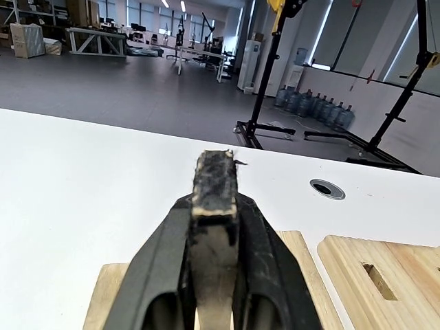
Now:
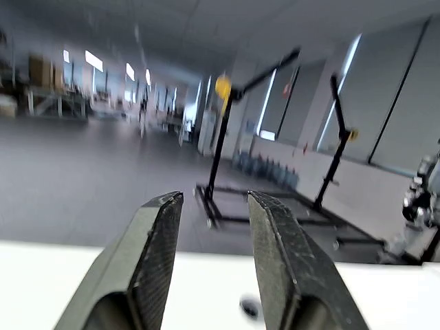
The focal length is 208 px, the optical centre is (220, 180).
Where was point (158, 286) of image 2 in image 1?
on the gripper
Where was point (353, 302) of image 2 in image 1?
on the gripper
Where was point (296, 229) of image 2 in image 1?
on the gripper
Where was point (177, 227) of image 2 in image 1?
on the gripper
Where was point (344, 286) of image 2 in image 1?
on the gripper
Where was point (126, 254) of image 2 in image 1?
on the gripper
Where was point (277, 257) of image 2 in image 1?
on the gripper
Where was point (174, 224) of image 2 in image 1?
on the gripper
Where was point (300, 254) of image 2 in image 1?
on the gripper
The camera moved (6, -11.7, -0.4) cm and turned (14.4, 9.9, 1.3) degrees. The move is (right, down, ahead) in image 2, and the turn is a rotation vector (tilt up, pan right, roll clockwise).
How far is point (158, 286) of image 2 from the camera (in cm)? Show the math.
Same point in image 1: it moves with the camera, so can't triangulate
Depth ≈ 6.5 cm
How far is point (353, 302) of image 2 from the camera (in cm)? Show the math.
Same point in image 1: it moves with the camera, so can't triangulate
Depth ≈ 5.0 cm
